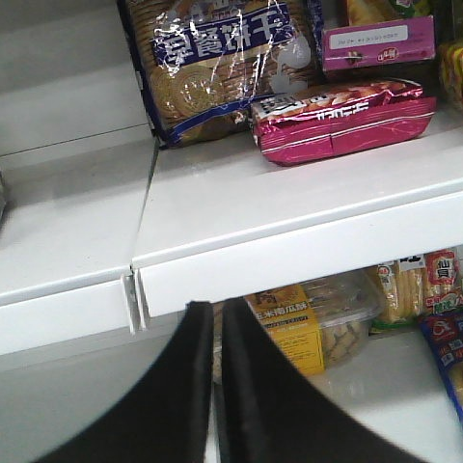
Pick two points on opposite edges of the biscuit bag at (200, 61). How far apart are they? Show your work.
Actual size ~ 18.5 cm
Edge pixels: (138, 75), (311, 39)
Size in the image = sqrt((311 - 138)**2 + (75 - 39)**2) = 177 px
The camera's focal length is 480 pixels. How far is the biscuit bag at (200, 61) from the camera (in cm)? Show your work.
Distance = focal length * actual size / size in the image = 480 * 18.5 / 177 = 50.2 cm
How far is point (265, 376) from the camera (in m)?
0.081
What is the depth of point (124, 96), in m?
0.580
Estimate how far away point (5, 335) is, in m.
0.282
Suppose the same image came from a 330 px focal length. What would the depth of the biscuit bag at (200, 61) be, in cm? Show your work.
Distance = focal length * actual size / size in the image = 330 * 18.5 / 177 = 34.5 cm
